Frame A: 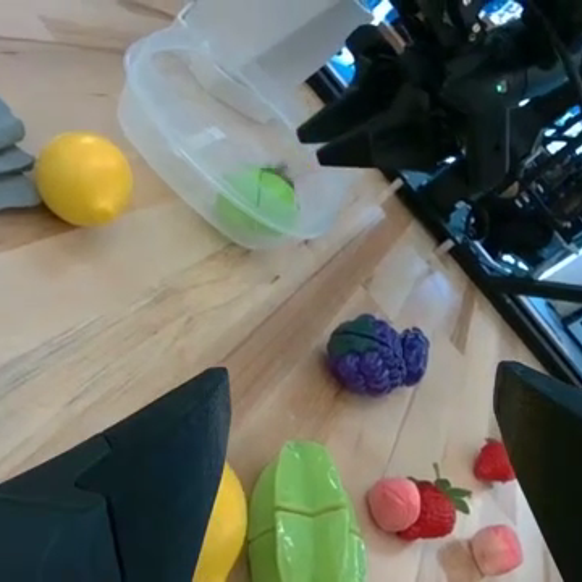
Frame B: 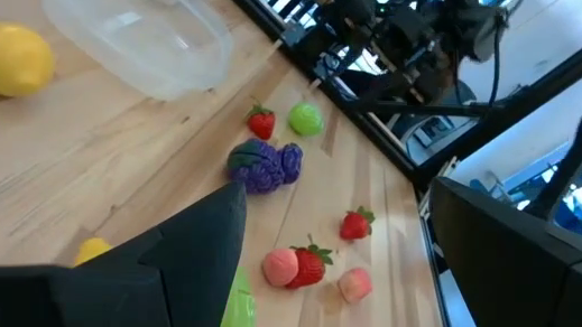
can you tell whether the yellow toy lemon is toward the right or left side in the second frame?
left
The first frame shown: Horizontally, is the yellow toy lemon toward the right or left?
left
